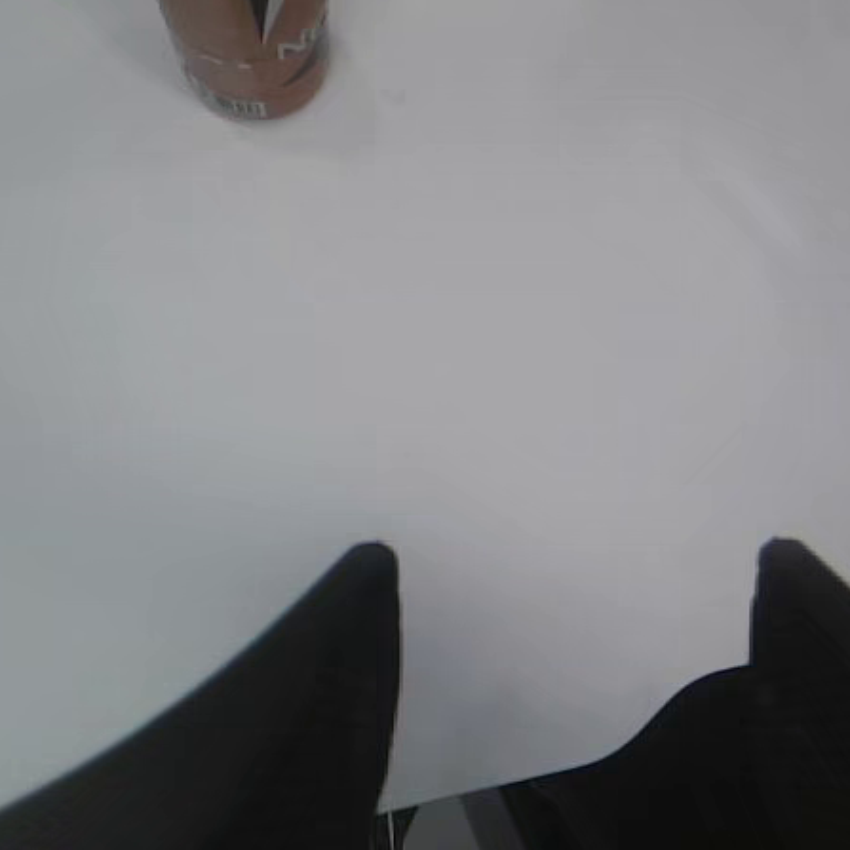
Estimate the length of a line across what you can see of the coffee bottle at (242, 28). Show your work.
Actual size: about 5.1 cm
Endpoints: (170, 28), (326, 28)
Size in pixels = 326 - 170 = 156 px
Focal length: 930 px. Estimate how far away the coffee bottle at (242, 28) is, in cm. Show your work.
Distance from the camera = focal length * actual size / size in pixels = 930 * 5.1 / 156 = 30.4 cm
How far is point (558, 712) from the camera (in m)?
0.371
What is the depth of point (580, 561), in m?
0.382
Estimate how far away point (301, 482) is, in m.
0.361
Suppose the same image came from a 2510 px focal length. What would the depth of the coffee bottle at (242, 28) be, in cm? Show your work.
Distance from the camera = focal length * actual size / size in pixels = 2510 * 5.1 / 156 = 82.1 cm
